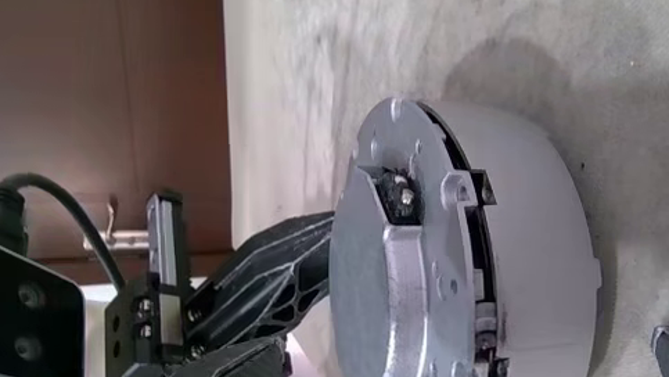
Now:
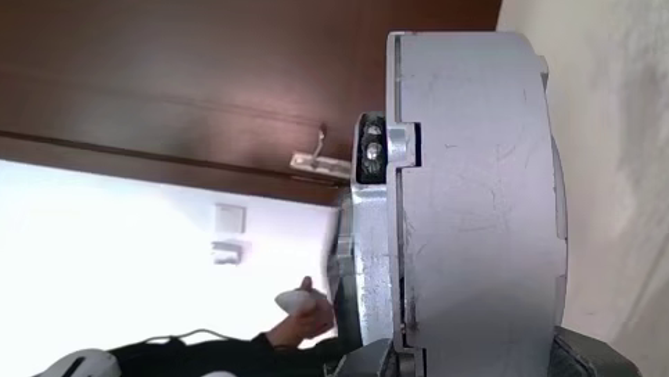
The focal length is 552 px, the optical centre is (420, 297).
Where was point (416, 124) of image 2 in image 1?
moved
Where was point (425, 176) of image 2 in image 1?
moved
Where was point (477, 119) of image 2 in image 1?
moved
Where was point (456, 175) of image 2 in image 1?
moved
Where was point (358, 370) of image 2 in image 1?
on the gripper
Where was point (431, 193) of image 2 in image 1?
moved
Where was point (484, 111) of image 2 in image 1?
moved
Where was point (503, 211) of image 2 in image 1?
moved
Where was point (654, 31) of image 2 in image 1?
[303, 48]
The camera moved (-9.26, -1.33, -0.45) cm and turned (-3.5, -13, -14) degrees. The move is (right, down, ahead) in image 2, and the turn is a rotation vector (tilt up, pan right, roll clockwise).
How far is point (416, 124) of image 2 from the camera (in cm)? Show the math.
Same point in image 1: it moved, so can't triangulate
Estimated depth ~ 9.3 cm
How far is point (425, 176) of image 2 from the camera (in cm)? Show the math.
Same point in image 1: it moved, so can't triangulate
Estimated depth ~ 9.1 cm
